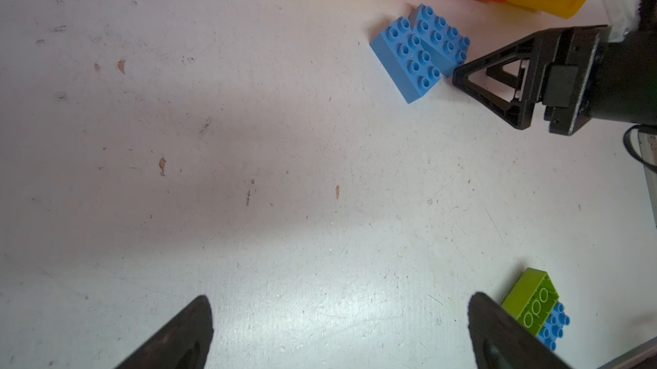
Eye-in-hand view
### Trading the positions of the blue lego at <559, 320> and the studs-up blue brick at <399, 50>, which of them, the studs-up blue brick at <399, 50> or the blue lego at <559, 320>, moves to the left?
the blue lego

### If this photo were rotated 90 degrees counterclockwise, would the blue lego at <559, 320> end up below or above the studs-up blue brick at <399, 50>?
above

